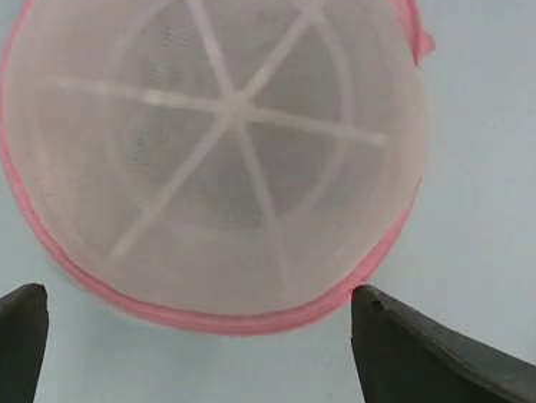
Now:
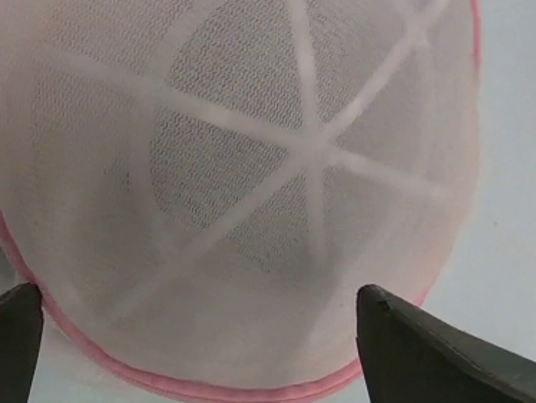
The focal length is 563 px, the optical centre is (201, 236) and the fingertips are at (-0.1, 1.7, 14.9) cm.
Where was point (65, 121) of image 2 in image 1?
[56, 120]
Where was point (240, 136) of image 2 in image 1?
[176, 110]
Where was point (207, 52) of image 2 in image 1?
[142, 56]
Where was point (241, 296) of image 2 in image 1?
[208, 236]
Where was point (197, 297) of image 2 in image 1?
[173, 237]
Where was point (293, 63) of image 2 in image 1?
[204, 52]
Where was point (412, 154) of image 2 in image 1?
[335, 107]
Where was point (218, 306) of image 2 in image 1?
[193, 245]
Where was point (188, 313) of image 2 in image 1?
[173, 251]
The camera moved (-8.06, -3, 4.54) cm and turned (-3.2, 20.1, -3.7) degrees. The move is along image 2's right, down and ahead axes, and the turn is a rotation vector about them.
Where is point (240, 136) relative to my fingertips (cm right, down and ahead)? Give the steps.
Match in image 1: (176, 110)
Lens distortion: small
With the camera's turn undone = (176, 110) rotated by (3.2, -20.1, 3.7) degrees = (-25, 56)
Disparity in x = -25 - 240 = -265 px
Pixels from centre = -25 - 201 = -226 px
Depth = (focal length * move right - pixels from centre * move ahead) / disparity = (563 * (-8.06) - (-226) * 4.54) / (-265) = (-4537.78 - (-1026.04)) / (-265) = -3511.74 / (-265) = 13.3 cm
Right of the camera = (x - centre x) * depth / focal length = (240 - 201) * 13.3 / 563 = 0.9 cm
Down from the camera = (y - centre y) * depth / focal length = (136 - 236) * 13.3 / 563 = -2.4 cm
Offset = (right, down, depth) - fingertips = (0.9, -2.4, 13.3) - (-0.1, 1.7, 14.9) = (1.0, -4.1, -1.6) cm
Between the fingers? no
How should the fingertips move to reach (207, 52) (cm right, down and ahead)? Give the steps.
Match in image 1: (142, 56)
Lens distortion: small
With the camera's turn undone = (142, 56) rotated by (3.2, -20.1, 3.7) degrees = (-63, -11)
Disparity in x = -63 - 207 = -270 px
Pixels from centre = -63 - 201 = -264 px
Depth = (focal length * move right - pixels from centre * move ahead) / disparity = (563 * (-8.06) - (-264) * 4.54) / (-270) = (-4537.78 - (-1198.56)) / (-270) = -3339.22 / (-270) = 12.4 cm
Right of the camera = (x - centre x) * depth / focal length = (207 - 201) * 12.4 / 563 = 0.1 cm
Down from the camera = (y - centre y) * depth / focal length = (52 - 236) * 12.4 / 563 = -4.1 cm
Offset = (right, down, depth) - fingertips = (0.1, -4.1, 12.4) - (-0.1, 1.7, 14.9) = (0.2, -5.8, -2.5) cm
Between the fingers? no
